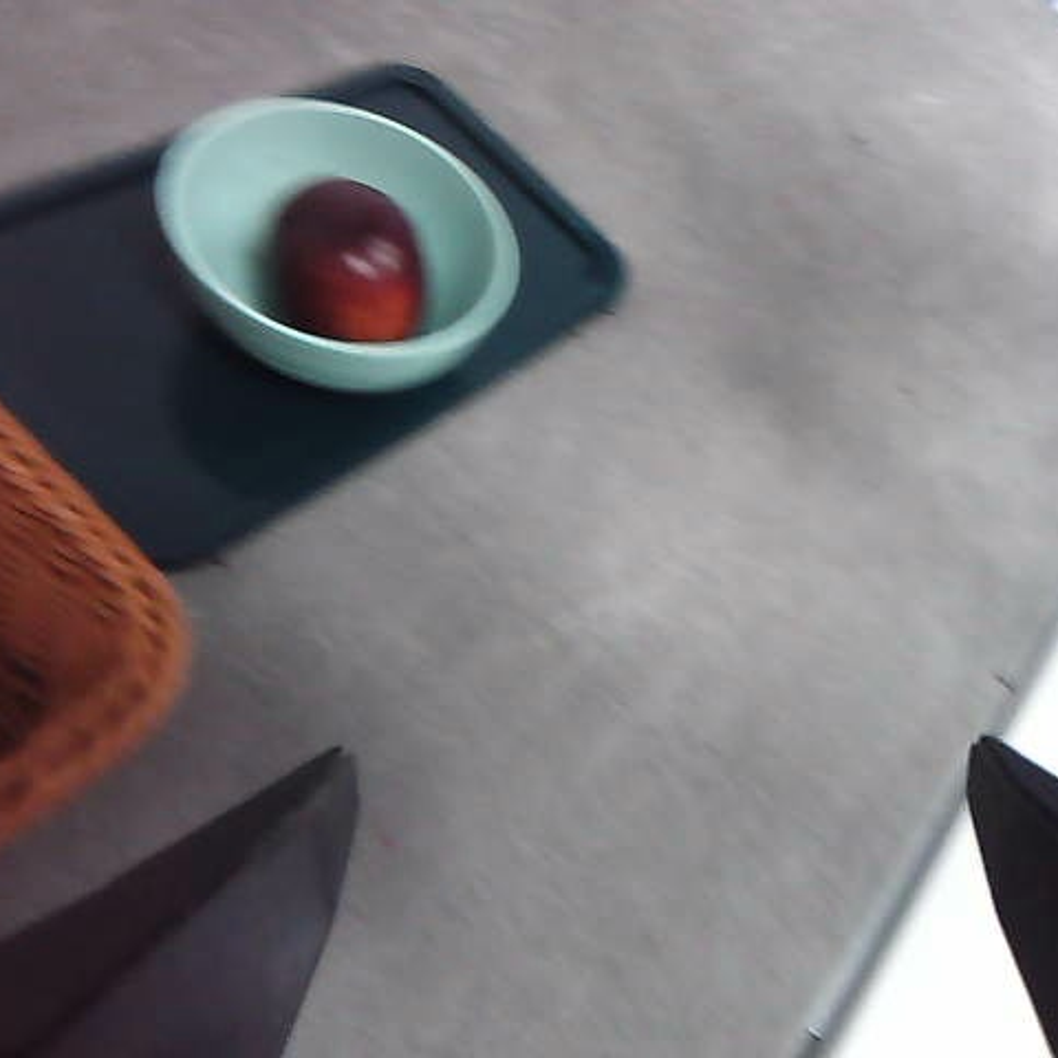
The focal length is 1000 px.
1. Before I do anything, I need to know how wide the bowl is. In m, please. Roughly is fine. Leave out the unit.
0.13
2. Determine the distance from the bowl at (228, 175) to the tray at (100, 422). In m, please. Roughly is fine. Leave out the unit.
0.10
